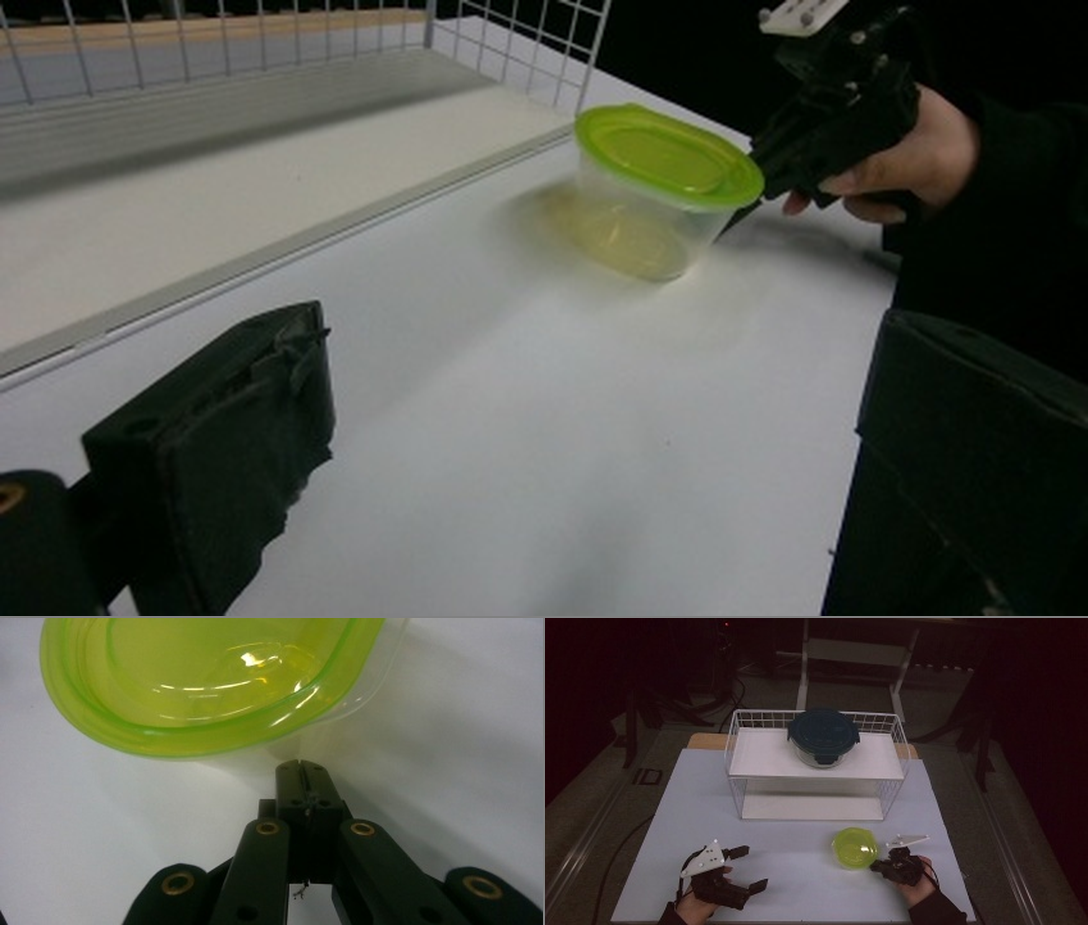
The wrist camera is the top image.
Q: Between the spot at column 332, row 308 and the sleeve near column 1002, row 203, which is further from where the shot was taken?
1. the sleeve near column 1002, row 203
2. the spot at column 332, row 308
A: 1.
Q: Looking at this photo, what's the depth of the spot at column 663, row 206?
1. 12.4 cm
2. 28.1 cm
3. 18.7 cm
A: 2.
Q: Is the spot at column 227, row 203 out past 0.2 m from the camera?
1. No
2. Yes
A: 2.
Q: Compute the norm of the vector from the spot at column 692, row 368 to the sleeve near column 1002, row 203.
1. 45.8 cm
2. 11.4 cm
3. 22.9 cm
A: 3.
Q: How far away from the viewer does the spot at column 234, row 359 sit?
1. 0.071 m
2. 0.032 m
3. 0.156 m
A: 1.
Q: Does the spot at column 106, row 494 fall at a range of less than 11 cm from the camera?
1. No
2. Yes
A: 2.
